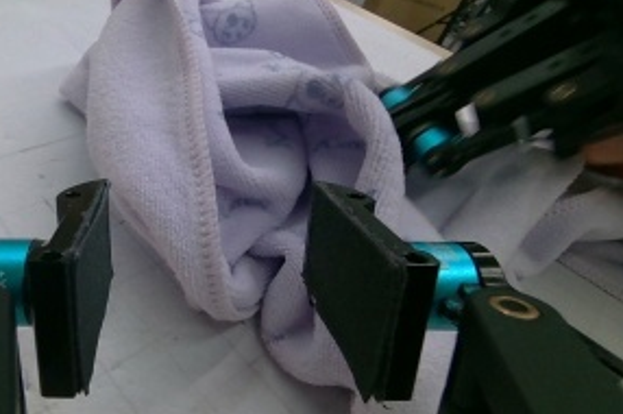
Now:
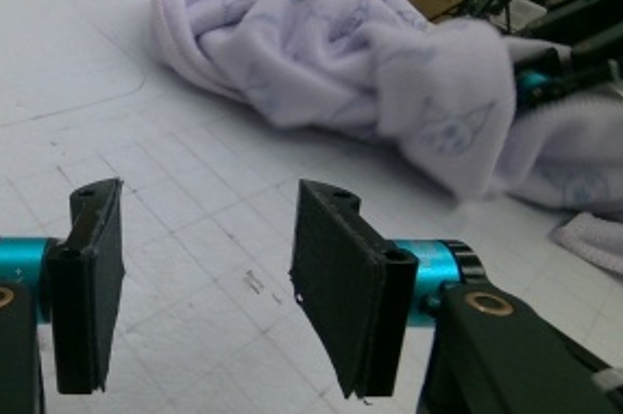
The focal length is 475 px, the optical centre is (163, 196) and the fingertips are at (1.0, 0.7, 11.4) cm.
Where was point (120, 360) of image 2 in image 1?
[107, 398]
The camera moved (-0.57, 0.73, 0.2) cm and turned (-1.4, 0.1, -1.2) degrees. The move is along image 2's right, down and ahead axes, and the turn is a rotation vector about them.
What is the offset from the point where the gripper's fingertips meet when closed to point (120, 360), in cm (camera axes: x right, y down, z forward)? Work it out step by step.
Match in image 1: (107, 398)
Lens distortion: small
With the camera's turn undone = (107, 398) rotated by (1.4, -0.1, 1.2) degrees = (103, 383)
Disparity in y = 383 - 360 = 23 px
Pixels from centre = 383 - 196 = 187 px
Depth = (focal length * move down - pixels from centre * move ahead) / disparity = (475 * 0.73 - 187 * 0.2) / 23 = (346.75 - 37.4) / 23 = 309.35 / 23 = 13.5 cm
Right of the camera = (x - centre x) * depth / focal length = (120 - 163) * 13.5 / 475 = -1.2 cm
Down from the camera = (y - centre y) * depth / focal length = (360 - 196) * 13.5 / 475 = 4.7 cm
Offset = (right, down, depth) - fingertips = (-1.2, 4.7, 13.5) - (1.0, 0.7, 11.4) = (-2.2, 4.0, 2.1) cm
Is that point where the fingertips would close? no
